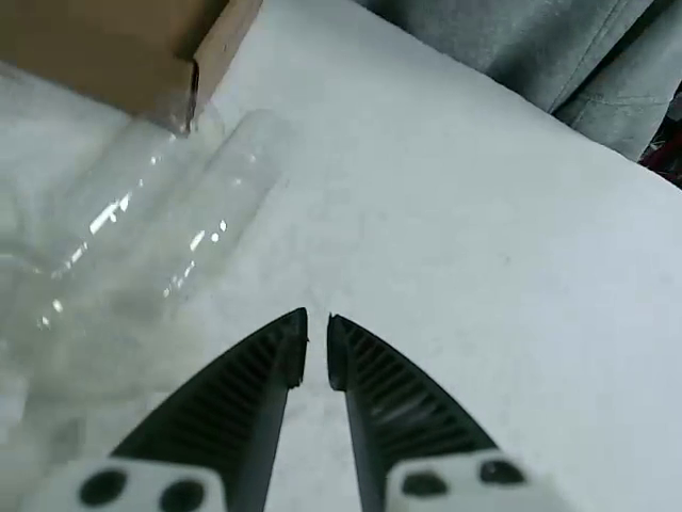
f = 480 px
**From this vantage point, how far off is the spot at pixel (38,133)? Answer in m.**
0.266

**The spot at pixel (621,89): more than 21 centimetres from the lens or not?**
yes

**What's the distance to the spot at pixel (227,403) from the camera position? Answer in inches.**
3.8

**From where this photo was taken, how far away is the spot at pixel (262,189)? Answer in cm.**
29.6

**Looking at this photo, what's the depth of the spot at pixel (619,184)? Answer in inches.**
17.5

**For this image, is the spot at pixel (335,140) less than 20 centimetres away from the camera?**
no

